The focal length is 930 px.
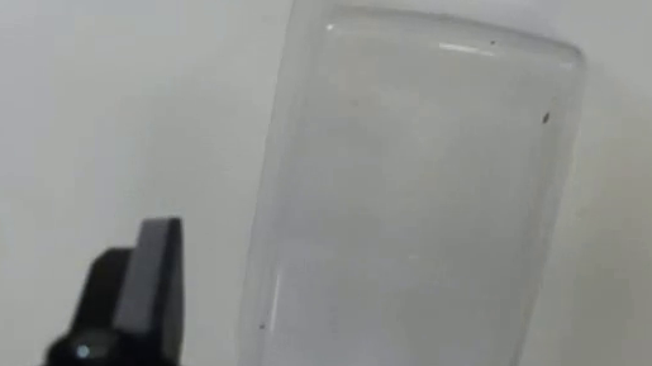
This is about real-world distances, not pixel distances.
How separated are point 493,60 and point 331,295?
0.333ft

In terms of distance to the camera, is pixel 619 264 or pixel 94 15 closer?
pixel 94 15

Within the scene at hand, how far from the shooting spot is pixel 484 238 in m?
0.34

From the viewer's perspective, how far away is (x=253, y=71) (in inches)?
12.60

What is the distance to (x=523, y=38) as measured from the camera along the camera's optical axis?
1.046 feet

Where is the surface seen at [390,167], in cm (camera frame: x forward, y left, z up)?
(32.8, -2.2, 0.5)

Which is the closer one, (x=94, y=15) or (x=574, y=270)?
(x=94, y=15)

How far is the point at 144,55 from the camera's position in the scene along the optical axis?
1.044 ft

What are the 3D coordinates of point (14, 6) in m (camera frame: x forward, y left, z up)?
(0.314, 0.108, 0.061)

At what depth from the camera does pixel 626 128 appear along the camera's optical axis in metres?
0.33

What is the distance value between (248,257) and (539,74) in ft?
0.40

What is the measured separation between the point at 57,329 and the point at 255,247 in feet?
0.26

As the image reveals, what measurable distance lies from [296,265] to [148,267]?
8.00 inches

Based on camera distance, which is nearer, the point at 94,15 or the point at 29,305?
the point at 94,15

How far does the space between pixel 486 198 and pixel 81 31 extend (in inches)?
6.03

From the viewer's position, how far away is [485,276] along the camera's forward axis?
13.34 inches

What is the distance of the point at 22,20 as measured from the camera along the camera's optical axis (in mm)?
315

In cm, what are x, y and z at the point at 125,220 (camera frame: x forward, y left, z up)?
(33.2, 7.3, -1.4)

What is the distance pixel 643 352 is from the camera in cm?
34.8

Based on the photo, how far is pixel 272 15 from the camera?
1.036ft

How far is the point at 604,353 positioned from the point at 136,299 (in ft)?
0.85
